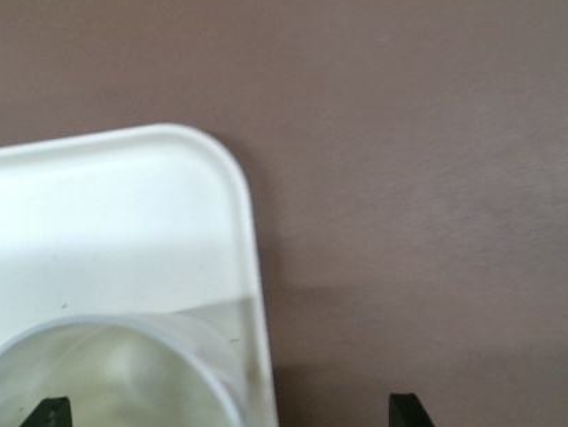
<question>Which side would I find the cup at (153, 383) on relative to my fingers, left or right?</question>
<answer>Relative to my fingers, the cup at (153, 383) is on my left.</answer>
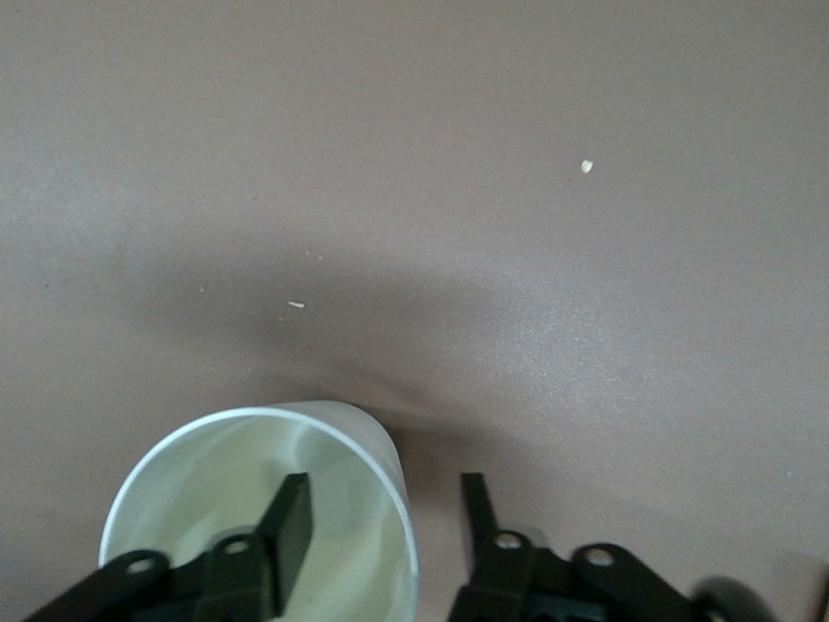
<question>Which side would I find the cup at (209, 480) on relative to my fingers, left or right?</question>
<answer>Relative to my fingers, the cup at (209, 480) is on my left.</answer>
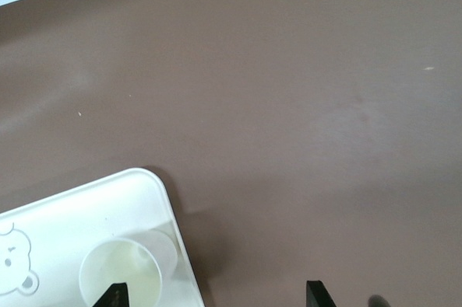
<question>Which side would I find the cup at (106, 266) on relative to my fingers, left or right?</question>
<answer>Relative to my fingers, the cup at (106, 266) is on my left.</answer>
